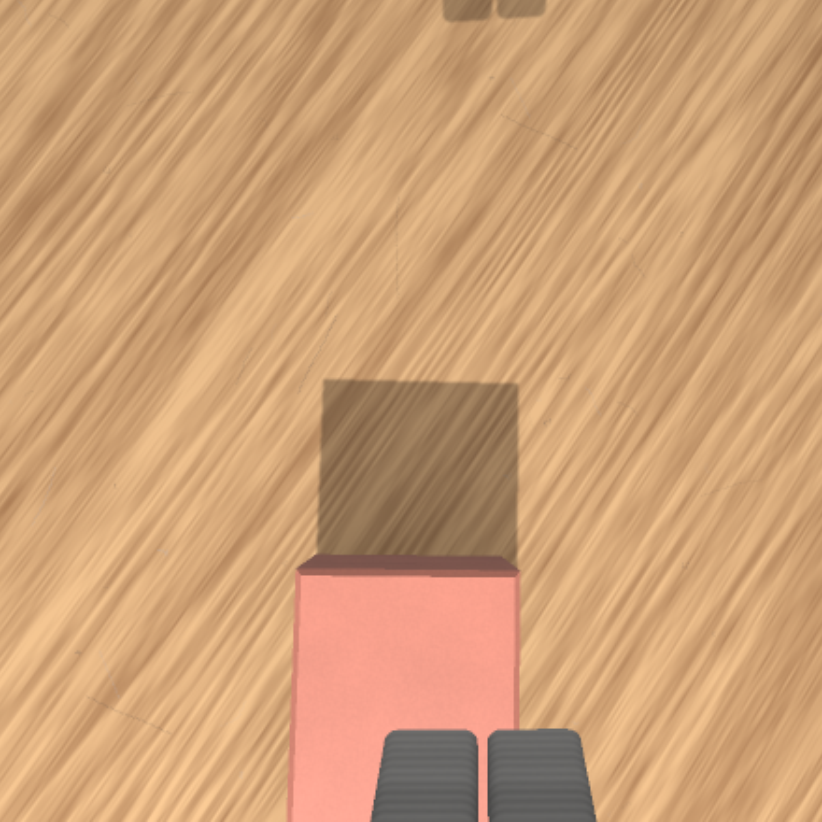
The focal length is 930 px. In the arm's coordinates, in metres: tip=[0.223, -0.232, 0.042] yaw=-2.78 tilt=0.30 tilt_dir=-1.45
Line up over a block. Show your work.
Block: pixel (395, 667)
Going straight down, the gripper lands at: (448, 638)
Gap right in the image ≈ -0.012 m
Gap up in the image ≈ -0.006 m
Image right, in the arm's axes = (cos(yaw), sin(yaw)) = (cos(-2.78), sin(-2.78)) = (-0.935, -0.354)
Image up, in the arm's axes = (-sin(yaw), cos(yaw)) = (0.354, -0.935)
Move = gap right · image right + gap up · image up = -0.012 · (-0.935, -0.354) + (-0.006) · (0.354, -0.935) = (0.009, 0.010) m
Target = tip + move = (0.223, -0.232) + (0.009, 0.010) = (0.232, -0.222) m
Length of the move = √(0.009² + 0.010²) = 0.013 m
Already lined up (within 0.02 m)? 0.013 < 0.02, so yes
